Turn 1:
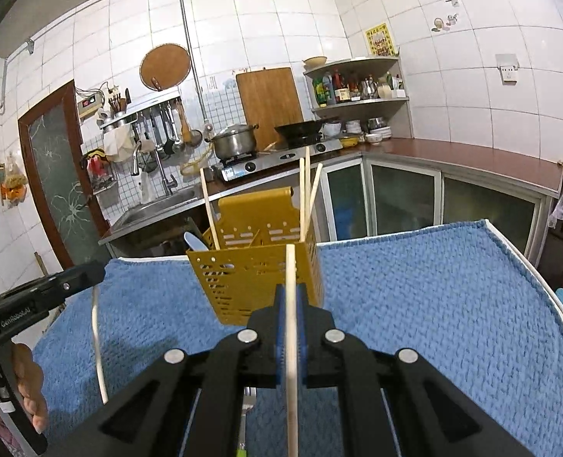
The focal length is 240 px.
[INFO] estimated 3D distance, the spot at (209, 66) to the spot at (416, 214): 163.3 cm
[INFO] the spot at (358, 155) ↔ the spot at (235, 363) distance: 140.4 cm
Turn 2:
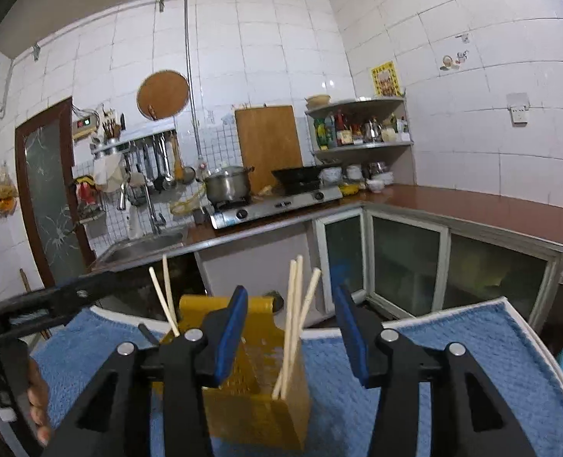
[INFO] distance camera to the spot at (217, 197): 119.3 cm
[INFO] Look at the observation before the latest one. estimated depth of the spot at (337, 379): 6.1 cm
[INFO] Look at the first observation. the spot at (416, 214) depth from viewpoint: 110.7 cm
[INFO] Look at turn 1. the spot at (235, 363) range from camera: 6.1 cm
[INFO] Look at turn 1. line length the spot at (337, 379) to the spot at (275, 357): 2.1 cm
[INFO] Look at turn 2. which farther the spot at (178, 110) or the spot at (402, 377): the spot at (178, 110)
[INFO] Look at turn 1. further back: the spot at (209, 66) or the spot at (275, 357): the spot at (209, 66)
